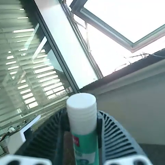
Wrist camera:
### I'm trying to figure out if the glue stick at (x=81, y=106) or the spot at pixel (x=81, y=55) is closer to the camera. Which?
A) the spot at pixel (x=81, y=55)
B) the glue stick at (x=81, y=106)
B) the glue stick at (x=81, y=106)

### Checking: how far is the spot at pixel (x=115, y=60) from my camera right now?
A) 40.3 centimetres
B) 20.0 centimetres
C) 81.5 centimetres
C) 81.5 centimetres

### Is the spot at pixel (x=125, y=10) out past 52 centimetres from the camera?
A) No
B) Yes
B) Yes

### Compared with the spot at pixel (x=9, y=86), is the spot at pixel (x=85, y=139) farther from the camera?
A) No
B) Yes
A) No

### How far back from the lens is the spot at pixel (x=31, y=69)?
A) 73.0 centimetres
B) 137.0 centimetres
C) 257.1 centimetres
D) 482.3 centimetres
A) 73.0 centimetres

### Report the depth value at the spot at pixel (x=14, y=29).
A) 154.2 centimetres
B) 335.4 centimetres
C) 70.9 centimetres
C) 70.9 centimetres

